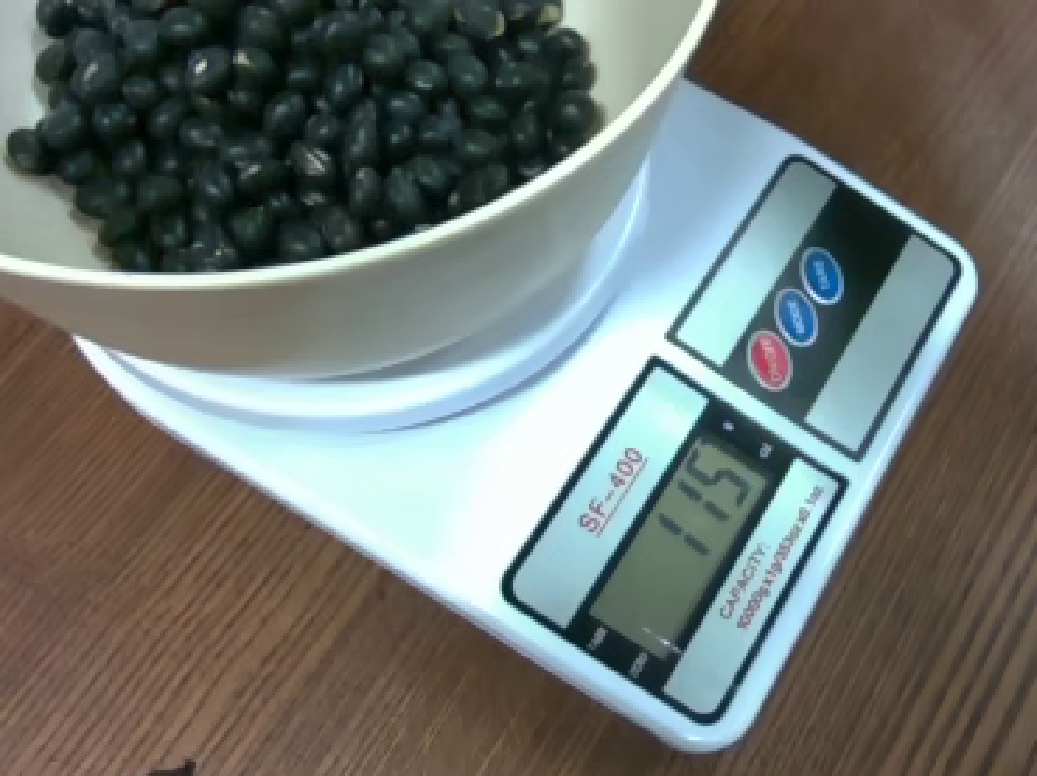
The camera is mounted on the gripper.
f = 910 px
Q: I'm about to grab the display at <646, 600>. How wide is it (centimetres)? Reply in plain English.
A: To grasp the display at <646, 600>, the gripper must open about 2.0 centimetres.
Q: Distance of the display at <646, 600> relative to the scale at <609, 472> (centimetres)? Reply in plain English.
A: The distance separating the scale at <609, 472> and the display at <646, 600> is roughly 3.1 centimetres.
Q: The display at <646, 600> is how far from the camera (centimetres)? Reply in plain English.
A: The display at <646, 600> is at a depth of 20.2 centimetres.
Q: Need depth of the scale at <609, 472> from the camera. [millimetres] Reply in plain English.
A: Looking through the camera, the scale at <609, 472> is about 208 millimetres away.
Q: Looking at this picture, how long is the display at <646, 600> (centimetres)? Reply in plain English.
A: End to end, the display at <646, 600> spans about 4.9 centimetres.
